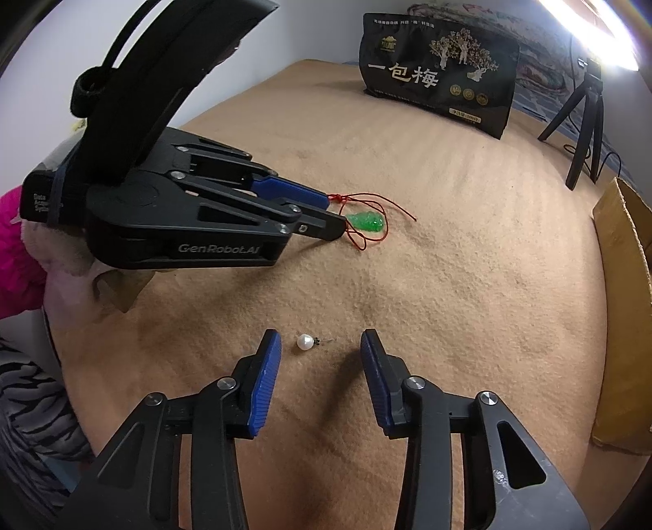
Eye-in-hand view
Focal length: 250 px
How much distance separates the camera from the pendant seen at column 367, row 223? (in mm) 174 millimetres
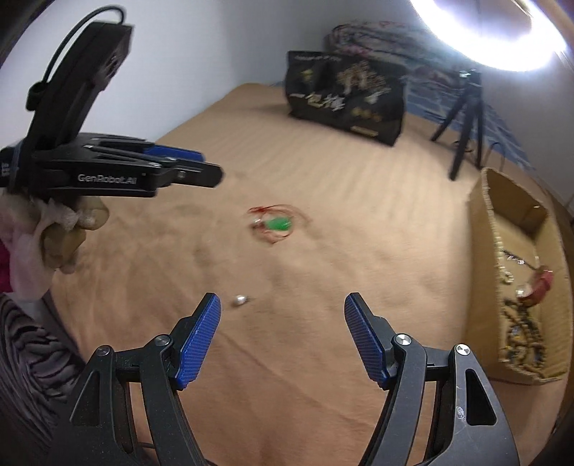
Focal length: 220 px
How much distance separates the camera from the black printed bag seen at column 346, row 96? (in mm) 324 millimetres
